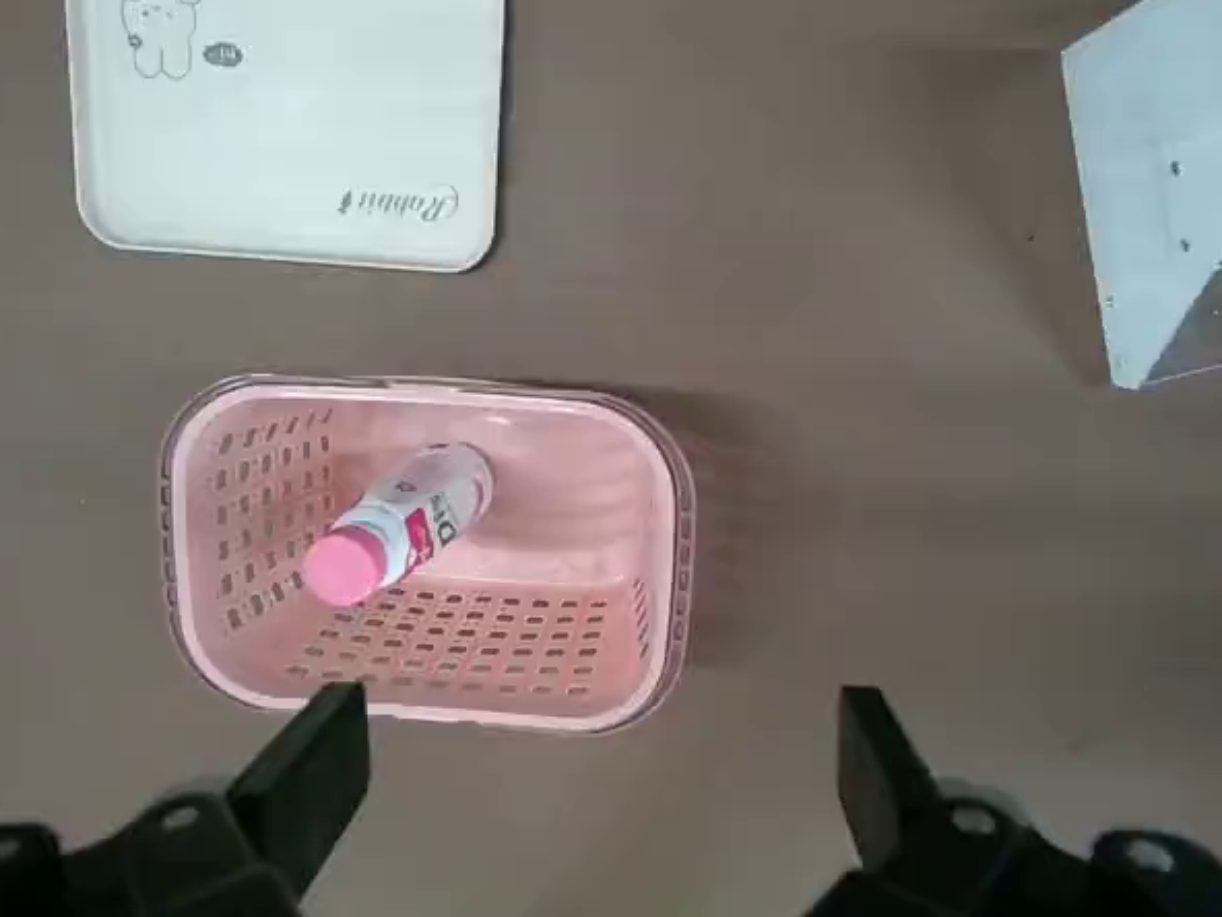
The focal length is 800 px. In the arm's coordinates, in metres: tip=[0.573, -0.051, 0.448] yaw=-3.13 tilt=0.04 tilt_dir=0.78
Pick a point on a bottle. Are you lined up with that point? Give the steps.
Bottle: at (403, 527)
Spot straight below the gripper: (659, 453)
Error right in the picture ≈ -0.145 m
Error up in the picture ≈ -0.044 m
Picture right, in the arm's axes = (cos(yaw), sin(yaw)) = (cos(-3.13), sin(-3.13)) = (-1.000, -0.012)
Picture up, in the arm's axes = (-sin(yaw), cos(yaw)) = (0.012, -1.000)
Move = error right · picture right + error up · picture up = -0.145 · (-1.000, -0.012) + (-0.044) · (0.012, -1.000) = (0.144, 0.046) m
Target = tip + move = (0.573, -0.051) + (0.144, 0.046) = (0.717, -0.005) m
Distance to move = √(0.144² + 0.046²) = 0.151 m
Lined up (within 0.02 m)? 0.151 ≥ 0.02, so no
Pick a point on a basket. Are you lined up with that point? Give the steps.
Basket: at (432, 705)
Spot straight below the gripper: (659, 453)
Error right in the picture ≈ -0.135 m
Error up in the picture ≈ -0.154 m
Picture right, in the arm's axes = (cos(yaw), sin(yaw)) = (cos(-3.13), sin(-3.13)) = (-1.000, -0.012)
Picture up, in the arm's axes = (-sin(yaw), cos(yaw)) = (0.012, -1.000)
Move = error right · picture right + error up · picture up = -0.135 · (-1.000, -0.012) + (-0.154) · (0.012, -1.000) = (0.133, 0.156) m
Target = tip + move = (0.573, -0.051) + (0.133, 0.156) = (0.706, 0.105) m
Distance to move = √(0.133² + 0.156²) = 0.205 m
Lined up (within 0.02 m)? 0.205 ≥ 0.02, so no
